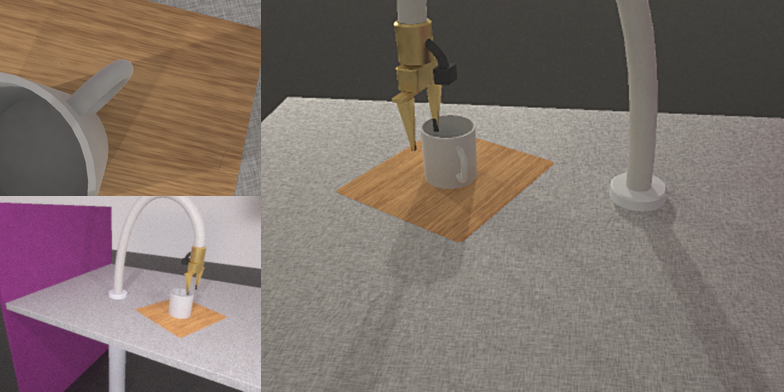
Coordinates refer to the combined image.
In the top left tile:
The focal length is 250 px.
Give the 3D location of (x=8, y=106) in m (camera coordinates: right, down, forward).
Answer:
(-0.087, 0.006, 0.177)

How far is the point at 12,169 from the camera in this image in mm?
180

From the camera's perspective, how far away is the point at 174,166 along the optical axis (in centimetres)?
18.9

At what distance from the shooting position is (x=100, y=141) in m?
0.136

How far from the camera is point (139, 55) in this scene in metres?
0.192

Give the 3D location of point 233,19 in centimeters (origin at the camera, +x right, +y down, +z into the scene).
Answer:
(8.1, -6.2, 19.7)

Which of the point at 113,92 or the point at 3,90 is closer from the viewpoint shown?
the point at 3,90

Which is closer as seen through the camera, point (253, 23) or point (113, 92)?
point (113, 92)

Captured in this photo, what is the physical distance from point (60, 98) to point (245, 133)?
150mm

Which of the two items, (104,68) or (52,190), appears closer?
(104,68)

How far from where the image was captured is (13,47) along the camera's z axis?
0.189m

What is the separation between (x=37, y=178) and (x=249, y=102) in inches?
6.69

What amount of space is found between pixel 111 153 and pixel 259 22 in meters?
0.155

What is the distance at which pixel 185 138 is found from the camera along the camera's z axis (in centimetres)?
19.0

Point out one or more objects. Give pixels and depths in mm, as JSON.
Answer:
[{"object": "mug", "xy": [36, 147], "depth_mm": 182}]

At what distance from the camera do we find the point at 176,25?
0.638 ft

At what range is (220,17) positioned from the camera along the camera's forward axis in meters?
0.197

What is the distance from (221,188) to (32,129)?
5.83 inches
